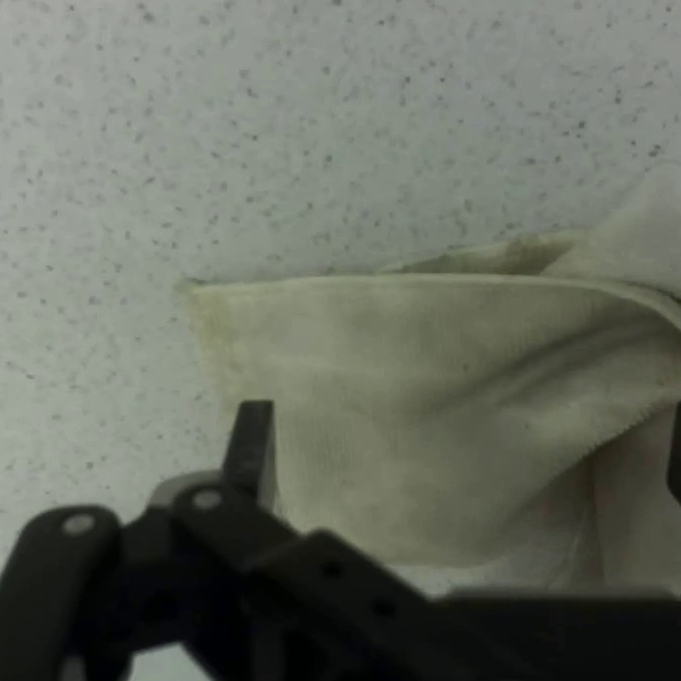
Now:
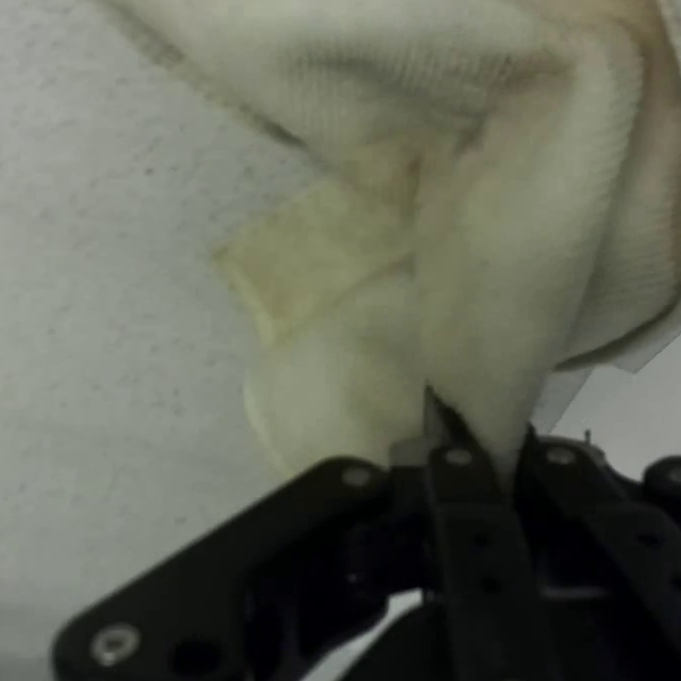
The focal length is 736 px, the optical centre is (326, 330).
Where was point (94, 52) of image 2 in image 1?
hidden
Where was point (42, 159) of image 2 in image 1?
hidden
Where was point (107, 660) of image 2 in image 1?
on the gripper
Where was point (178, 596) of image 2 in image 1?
on the gripper
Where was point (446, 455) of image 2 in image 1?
on the gripper
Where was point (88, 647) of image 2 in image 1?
on the gripper
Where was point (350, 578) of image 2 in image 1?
on the gripper
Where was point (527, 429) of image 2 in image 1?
on the gripper
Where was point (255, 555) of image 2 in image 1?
on the gripper
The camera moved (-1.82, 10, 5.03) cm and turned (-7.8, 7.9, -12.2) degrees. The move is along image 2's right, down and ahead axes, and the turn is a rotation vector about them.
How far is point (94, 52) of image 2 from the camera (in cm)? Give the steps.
In image 1: hidden, so can't triangulate
Depth: about 20.8 cm
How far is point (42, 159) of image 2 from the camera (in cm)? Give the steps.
In image 1: hidden, so can't triangulate
Depth: about 22.5 cm
